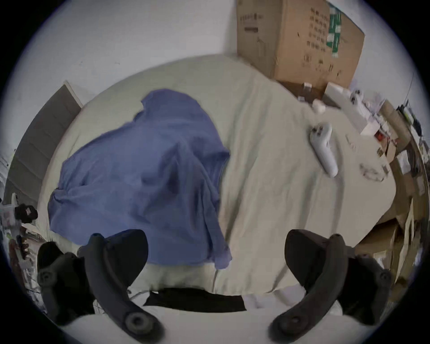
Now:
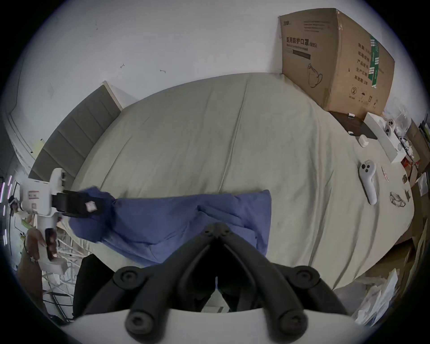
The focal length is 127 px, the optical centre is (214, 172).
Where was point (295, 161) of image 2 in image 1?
[213, 124]
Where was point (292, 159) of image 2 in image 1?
[210, 123]
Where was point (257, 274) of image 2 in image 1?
on the gripper
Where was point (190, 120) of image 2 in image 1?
[127, 105]
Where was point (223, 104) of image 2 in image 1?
[161, 85]
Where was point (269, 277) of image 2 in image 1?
on the gripper
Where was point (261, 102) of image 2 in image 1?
[198, 77]
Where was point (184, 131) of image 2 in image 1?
[119, 116]
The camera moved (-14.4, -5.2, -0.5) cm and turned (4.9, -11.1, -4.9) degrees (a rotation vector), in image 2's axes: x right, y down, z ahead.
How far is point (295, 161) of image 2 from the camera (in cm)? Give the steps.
In image 1: (213, 124)
Lens distortion: too large to triangulate
Estimated depth ≈ 27.6 cm
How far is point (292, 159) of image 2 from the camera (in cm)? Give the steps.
In image 1: (210, 123)
Lens distortion: too large to triangulate
Estimated depth ≈ 28.0 cm
